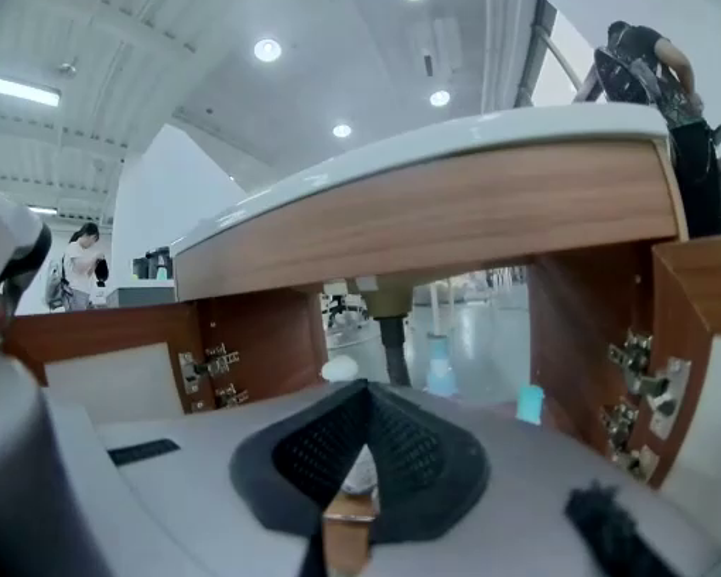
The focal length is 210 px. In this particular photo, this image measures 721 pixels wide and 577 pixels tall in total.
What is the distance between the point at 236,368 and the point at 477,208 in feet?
1.379

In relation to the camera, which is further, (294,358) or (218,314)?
(294,358)

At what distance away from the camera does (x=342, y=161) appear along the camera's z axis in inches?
5.70

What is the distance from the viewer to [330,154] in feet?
21.754

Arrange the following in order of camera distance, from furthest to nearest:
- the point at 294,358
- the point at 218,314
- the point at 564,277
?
the point at 294,358 → the point at 218,314 → the point at 564,277

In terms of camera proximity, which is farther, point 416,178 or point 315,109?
point 315,109

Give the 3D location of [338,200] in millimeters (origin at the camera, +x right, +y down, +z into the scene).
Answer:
(-17, -66, 150)

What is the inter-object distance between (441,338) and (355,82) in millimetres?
6334

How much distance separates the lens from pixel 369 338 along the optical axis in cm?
143.5

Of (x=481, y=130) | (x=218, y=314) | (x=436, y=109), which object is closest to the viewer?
(x=481, y=130)

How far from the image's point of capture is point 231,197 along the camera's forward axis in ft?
12.704

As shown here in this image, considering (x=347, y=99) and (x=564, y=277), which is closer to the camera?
(x=564, y=277)

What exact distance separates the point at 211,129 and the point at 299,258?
7925mm

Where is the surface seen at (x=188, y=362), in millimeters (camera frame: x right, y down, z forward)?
(-246, 108, 253)

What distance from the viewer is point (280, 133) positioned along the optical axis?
5.490m

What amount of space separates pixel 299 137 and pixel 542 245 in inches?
302.61

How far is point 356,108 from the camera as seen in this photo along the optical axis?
478.6 cm

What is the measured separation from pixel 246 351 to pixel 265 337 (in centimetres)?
5.2

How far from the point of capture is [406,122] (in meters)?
5.230

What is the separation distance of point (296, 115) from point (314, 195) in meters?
6.950

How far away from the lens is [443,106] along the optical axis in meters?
4.527

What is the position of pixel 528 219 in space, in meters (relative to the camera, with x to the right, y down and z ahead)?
(0.099, -0.040, 0.101)

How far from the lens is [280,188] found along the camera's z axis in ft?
0.563
